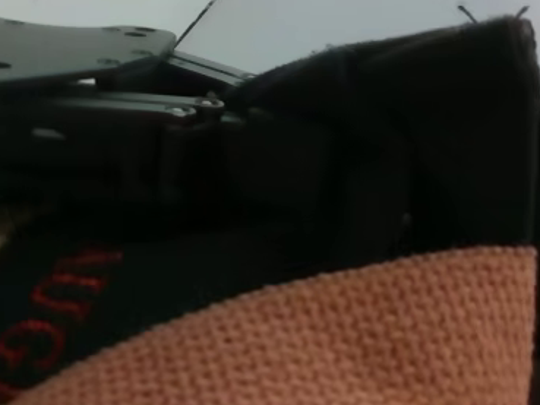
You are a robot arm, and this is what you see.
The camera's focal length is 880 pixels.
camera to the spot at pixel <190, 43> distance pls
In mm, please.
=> 921
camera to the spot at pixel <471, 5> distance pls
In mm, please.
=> 802
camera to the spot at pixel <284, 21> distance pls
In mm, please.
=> 885
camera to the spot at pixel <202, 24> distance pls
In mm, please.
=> 933
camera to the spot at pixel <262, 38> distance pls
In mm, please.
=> 882
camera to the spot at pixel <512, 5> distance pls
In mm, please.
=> 785
